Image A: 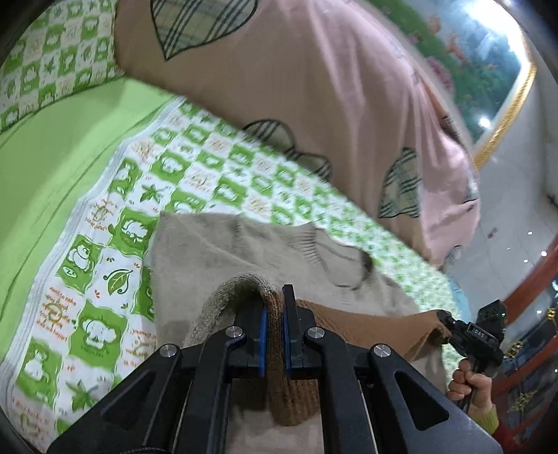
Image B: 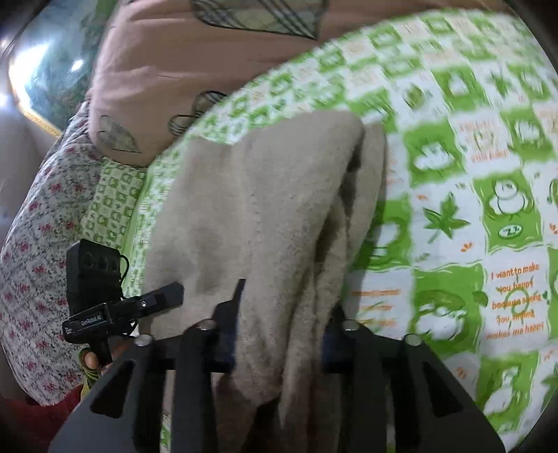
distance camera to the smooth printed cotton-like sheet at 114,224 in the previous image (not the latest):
15 centimeters
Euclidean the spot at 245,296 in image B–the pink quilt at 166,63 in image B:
43 centimeters
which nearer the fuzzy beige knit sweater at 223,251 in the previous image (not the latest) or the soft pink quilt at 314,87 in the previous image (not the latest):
the fuzzy beige knit sweater
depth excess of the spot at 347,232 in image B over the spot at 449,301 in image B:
4 centimeters
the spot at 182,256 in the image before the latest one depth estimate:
17 centimeters
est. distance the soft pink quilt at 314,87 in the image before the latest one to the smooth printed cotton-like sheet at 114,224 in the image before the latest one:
35 centimeters
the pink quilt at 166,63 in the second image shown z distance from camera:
27 centimeters
